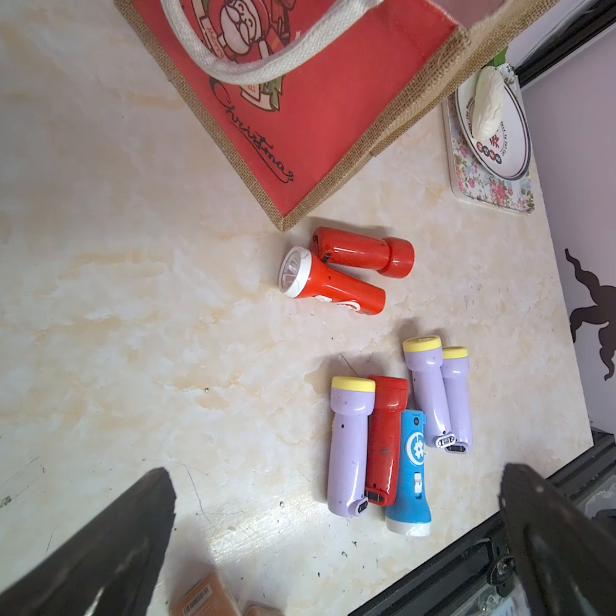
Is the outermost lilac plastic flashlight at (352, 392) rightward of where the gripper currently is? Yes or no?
yes
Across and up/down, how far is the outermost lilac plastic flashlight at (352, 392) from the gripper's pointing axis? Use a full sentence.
The sideways and vertical offset from the gripper's axis to the outermost lilac plastic flashlight at (352, 392) is 1.8 centimeters right and 14.6 centimeters down.
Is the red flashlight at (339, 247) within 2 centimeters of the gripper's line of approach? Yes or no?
no
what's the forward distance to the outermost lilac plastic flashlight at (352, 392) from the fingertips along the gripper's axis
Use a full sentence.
The approach depth from the fingertips to the outermost lilac plastic flashlight at (352, 392) is about 20.1 centimeters.
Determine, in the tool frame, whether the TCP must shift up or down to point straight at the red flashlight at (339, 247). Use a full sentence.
To aim directly at the red flashlight at (339, 247), the end effector must shift, in its own frame, down.
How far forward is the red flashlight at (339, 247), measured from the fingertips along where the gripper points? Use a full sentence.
Ignoring sideways offset, the red flashlight at (339, 247) is ahead of the fingertips along the gripper's pointing direction by 28.8 centimeters.
